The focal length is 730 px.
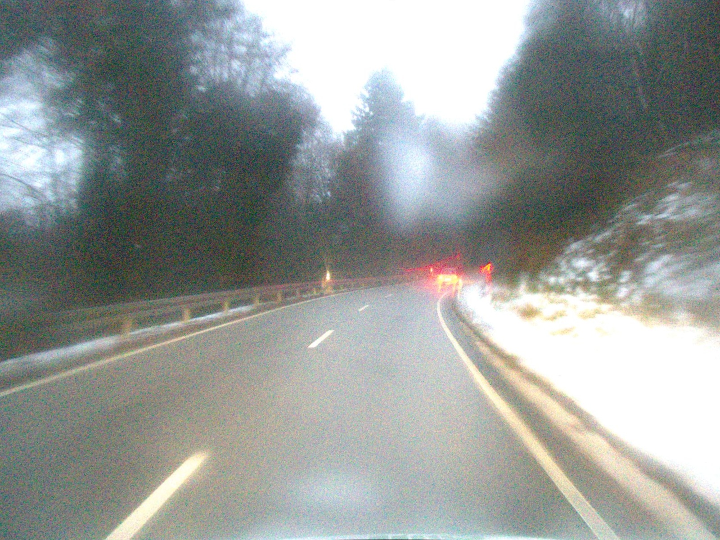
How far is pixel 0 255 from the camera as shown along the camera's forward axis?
17263 mm

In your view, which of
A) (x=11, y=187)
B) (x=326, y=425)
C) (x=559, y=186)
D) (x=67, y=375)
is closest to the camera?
(x=326, y=425)

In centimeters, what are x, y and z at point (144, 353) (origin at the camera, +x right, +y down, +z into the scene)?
(-366, 136, 1253)

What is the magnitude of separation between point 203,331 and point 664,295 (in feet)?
33.6

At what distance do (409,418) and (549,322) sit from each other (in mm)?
8992

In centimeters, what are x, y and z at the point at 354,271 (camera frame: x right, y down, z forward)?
(-45, 14, 6776)

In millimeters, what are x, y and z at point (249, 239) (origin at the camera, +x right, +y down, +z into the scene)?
(-6382, -1694, 42066)

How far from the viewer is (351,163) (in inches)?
2578

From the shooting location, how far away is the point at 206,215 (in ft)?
94.3

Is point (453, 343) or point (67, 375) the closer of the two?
point (67, 375)

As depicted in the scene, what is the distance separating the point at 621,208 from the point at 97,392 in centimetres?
1083

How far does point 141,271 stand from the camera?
28128 millimetres

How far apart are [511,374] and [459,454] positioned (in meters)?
4.98

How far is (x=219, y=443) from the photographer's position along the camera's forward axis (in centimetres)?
645

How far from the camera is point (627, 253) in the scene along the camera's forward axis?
13.3 meters

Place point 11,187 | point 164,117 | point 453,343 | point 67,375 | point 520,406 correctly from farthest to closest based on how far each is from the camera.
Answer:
point 164,117 → point 11,187 → point 453,343 → point 67,375 → point 520,406

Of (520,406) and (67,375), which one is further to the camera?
(67,375)

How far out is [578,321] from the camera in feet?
46.0

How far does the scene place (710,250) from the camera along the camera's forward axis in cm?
983

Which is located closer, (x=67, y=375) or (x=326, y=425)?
(x=326, y=425)

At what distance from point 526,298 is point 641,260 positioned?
355 inches

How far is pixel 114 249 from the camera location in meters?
27.7

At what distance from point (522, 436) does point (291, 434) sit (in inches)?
87.3
